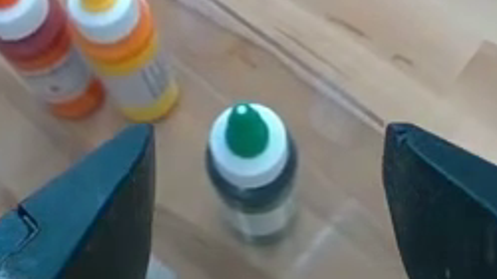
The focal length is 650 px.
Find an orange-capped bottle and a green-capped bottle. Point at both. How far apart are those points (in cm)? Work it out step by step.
Orange-capped bottle: at (30, 36), depth ≈ 27.5 cm
Green-capped bottle: at (251, 168), depth ≈ 22.1 cm
Gap across the image ≈ 10.2 cm
Depth gap = 27.5 - 22.1 = 5.4 cm
Distance = √(gap across the image² + depth gap²) = √(10.2² + 5.4²) = 11.5 cm
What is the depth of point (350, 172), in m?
0.32
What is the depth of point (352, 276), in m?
0.30
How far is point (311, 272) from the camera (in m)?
0.30
